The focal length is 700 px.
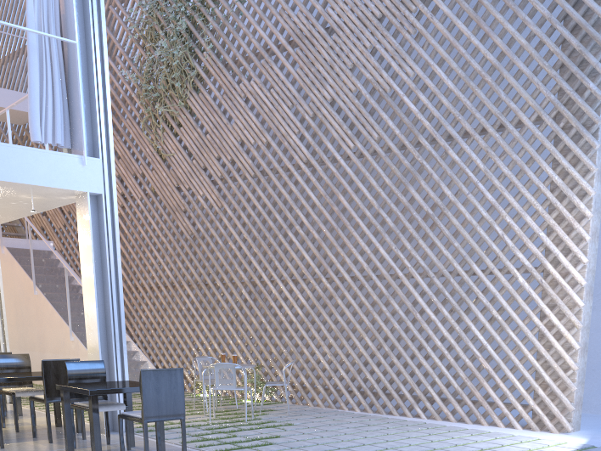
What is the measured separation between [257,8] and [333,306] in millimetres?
2116

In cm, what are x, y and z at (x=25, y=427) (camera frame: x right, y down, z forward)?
(-160, 111, 397)

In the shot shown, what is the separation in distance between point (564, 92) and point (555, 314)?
44.8 inches

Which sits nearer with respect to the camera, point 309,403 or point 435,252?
point 309,403

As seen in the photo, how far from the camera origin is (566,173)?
162 inches

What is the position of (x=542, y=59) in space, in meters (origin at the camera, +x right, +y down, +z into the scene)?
(1.27, -0.81, 4.22)

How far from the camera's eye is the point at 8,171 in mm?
3646

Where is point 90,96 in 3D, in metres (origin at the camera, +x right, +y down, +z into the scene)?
(-1.04, -0.58, 4.03)

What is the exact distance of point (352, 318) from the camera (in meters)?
4.92

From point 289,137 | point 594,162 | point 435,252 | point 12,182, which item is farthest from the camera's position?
point 435,252

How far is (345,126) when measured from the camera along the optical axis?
5.13 metres

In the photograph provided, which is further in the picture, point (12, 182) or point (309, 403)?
point (309, 403)

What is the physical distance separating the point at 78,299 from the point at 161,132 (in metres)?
1.80

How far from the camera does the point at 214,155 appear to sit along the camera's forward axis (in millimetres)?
6054

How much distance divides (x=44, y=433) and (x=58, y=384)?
0.76 m

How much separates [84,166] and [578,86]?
2.57 m

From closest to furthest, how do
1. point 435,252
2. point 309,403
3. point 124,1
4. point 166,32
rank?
point 309,403
point 435,252
point 166,32
point 124,1

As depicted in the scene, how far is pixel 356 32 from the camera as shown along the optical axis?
5136 mm

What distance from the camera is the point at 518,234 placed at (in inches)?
164

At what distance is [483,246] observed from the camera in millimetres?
5595

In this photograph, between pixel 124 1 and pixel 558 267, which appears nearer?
pixel 558 267

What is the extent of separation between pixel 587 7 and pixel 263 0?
235 centimetres

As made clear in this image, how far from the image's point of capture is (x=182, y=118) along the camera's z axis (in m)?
6.32
